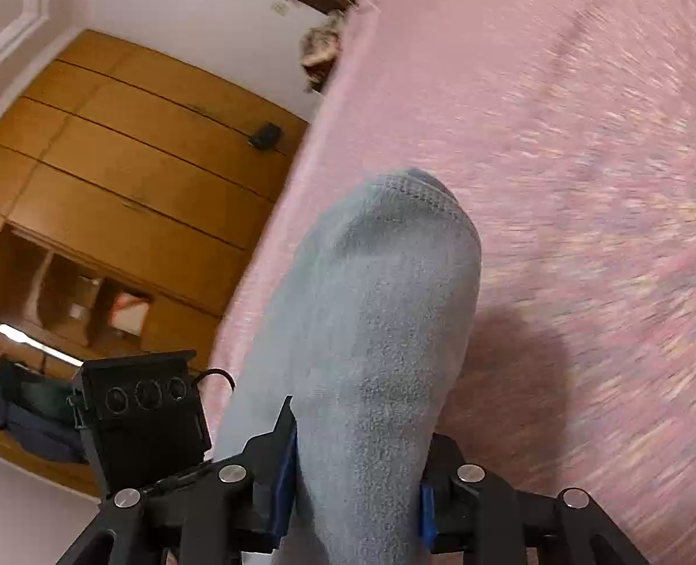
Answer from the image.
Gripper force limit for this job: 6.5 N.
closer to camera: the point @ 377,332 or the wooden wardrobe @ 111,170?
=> The closer one is the point @ 377,332.
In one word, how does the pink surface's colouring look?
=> Mottled
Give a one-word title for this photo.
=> Laundry
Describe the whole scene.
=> A black gripper holds a piece of grey fabric over a pink, mottled cloth surface. Behind it, a large wooden cabinet with panel doors and open shelves stands against a pale wall. The view is tilted, so the room appears at an angle.
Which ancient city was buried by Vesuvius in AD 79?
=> Pompeii
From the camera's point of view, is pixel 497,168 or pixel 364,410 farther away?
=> Pixel 497,168, by depth.
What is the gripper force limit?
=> 6.5 N
